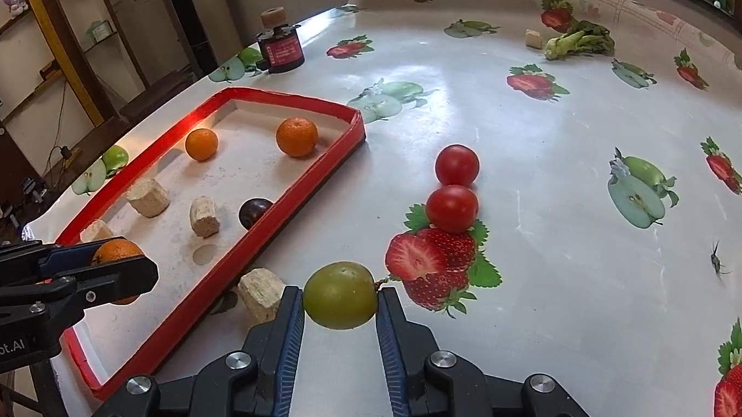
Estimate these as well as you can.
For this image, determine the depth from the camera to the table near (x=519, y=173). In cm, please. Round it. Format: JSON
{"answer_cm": 23}
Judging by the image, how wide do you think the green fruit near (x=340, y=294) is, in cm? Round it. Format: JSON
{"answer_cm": 3}
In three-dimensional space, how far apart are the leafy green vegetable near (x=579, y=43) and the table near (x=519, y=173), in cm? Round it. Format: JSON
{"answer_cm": 30}
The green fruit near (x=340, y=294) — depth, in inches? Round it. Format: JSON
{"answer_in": 4}
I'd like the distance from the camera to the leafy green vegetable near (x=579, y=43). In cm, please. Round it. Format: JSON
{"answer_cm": 33}
